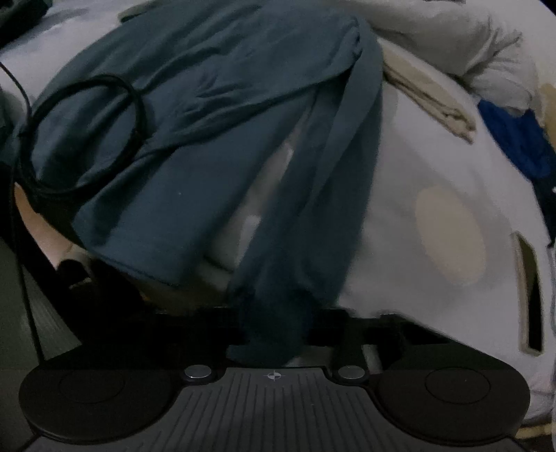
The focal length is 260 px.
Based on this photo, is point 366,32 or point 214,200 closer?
point 214,200

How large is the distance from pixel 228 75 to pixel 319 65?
0.354 ft

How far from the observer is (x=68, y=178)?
0.138 metres

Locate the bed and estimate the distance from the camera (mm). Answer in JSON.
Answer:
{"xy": [434, 167], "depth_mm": 234}

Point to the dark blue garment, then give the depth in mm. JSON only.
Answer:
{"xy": [194, 115], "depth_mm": 165}

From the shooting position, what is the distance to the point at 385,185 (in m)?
0.198

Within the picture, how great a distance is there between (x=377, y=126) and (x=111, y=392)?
26.3cm

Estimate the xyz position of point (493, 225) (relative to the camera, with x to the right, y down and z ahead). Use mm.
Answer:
(267, -10, 236)

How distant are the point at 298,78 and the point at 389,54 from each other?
0.243 m

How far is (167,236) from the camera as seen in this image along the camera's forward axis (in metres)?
0.135

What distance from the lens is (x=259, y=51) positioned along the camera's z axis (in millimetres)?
226

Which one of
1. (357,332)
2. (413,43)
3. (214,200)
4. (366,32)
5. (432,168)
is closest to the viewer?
(357,332)

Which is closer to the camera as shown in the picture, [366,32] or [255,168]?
[255,168]

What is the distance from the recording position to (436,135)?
0.273 meters

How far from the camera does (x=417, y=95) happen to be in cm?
30.2

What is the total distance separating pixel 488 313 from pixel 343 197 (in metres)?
0.183

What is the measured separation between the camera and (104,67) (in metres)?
0.165

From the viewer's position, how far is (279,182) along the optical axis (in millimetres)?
166

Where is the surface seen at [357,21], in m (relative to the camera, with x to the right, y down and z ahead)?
(0.154, -0.390, 0.349)
